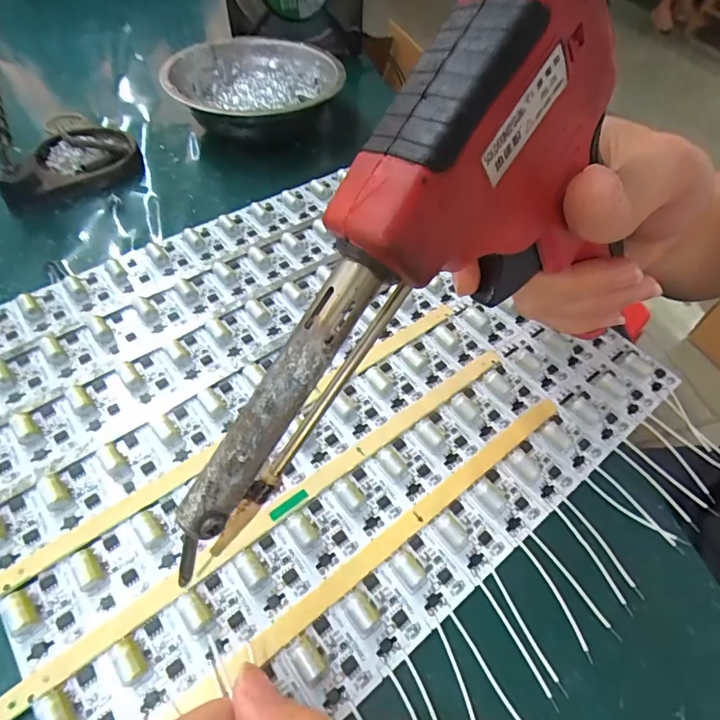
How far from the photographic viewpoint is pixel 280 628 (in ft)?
0.539

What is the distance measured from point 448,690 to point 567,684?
42 millimetres

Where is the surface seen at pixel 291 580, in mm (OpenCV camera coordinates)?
(-25, 81, 174)

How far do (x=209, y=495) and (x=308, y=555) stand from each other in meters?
0.069

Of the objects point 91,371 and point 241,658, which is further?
point 91,371

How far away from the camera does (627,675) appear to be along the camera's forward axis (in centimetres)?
16.4

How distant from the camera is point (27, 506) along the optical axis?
0.185 m

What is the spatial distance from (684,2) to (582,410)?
2705mm

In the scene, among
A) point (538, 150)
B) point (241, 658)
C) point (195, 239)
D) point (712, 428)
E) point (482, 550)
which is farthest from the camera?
point (712, 428)

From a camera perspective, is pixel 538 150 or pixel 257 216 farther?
pixel 257 216

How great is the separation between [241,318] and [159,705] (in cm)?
16.3

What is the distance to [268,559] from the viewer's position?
0.177 m

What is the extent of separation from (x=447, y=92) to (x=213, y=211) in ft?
0.745

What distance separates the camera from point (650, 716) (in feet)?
0.517

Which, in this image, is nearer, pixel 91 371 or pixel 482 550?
pixel 482 550

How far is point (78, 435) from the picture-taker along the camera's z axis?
204 millimetres

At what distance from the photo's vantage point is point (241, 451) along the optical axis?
124 mm

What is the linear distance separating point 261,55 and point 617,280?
365 mm

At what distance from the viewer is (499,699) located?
0.156 m

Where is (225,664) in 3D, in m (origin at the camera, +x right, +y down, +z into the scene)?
(-0.045, 0.101, 0.157)

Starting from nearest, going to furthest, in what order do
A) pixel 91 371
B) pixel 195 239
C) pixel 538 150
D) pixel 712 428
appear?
pixel 538 150, pixel 91 371, pixel 195 239, pixel 712 428

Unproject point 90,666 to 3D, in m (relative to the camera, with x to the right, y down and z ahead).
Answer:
(-0.088, 0.100, 0.155)

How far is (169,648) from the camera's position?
16.0cm
